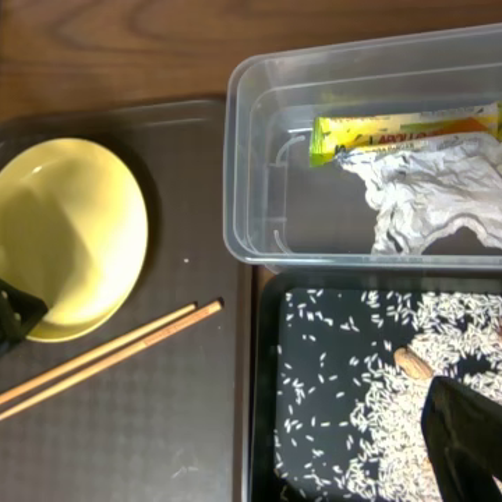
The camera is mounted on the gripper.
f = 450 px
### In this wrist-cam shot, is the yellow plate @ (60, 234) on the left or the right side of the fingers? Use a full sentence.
Horizontally, the yellow plate is offset from the gripper to the left.

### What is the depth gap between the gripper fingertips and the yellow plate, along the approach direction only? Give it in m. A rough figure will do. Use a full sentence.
Depth-wise, along the approach, the yellow plate lies in front of the fingers by 0.32 m.

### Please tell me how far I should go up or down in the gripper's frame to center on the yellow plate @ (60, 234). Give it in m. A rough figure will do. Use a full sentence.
For the arm to point straight at the yellow plate @ (60, 234), its up/down shift in the gripper's own frame is 0.09 m down.

